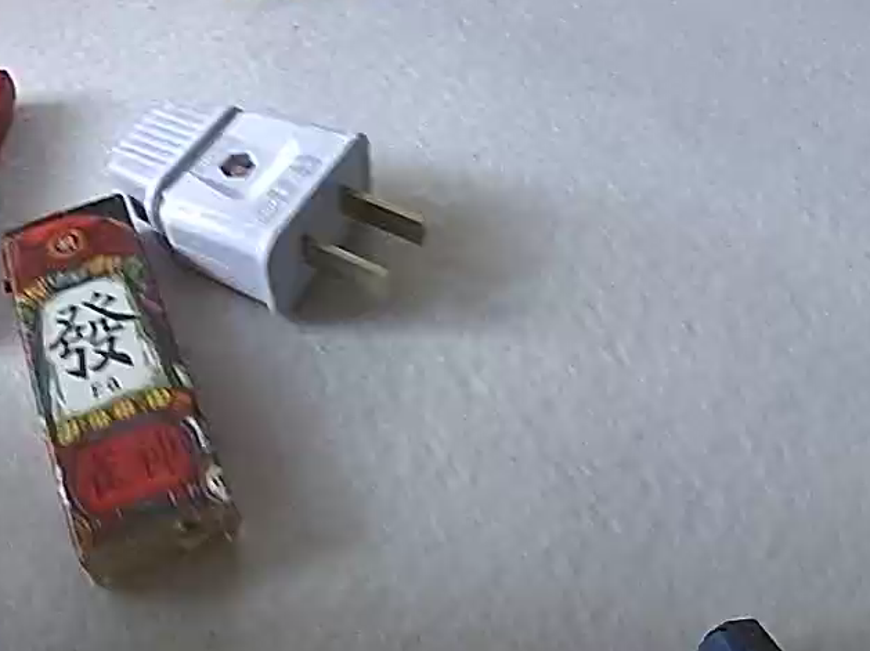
**Question:** Estimate the mahjong-print lighter at (121, 390)'s real width, not how big it looks in the image. Give it in centimeters. Number only.
**Answer:** 2.4

**Question:** dist the white plug at (259, 206) to the mahjong-print lighter at (121, 390) (centimeters)? Number only.
**Answer:** 3.6

